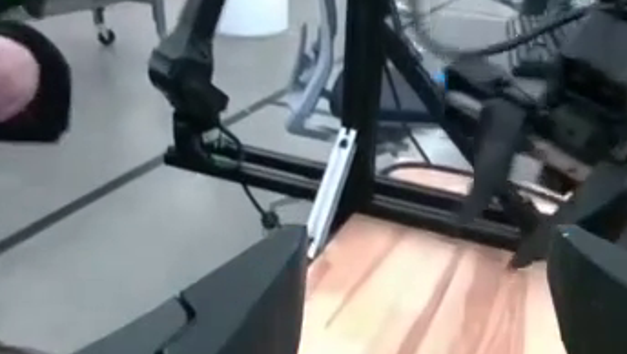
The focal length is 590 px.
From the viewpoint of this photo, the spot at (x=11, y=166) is 8.8 feet away.
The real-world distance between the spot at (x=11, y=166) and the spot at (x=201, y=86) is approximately 7.3 feet.
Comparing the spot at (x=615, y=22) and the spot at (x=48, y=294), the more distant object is the spot at (x=48, y=294).
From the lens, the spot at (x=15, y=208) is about 7.8 feet away.
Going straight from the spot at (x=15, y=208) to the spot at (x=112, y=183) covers 1.2 feet.
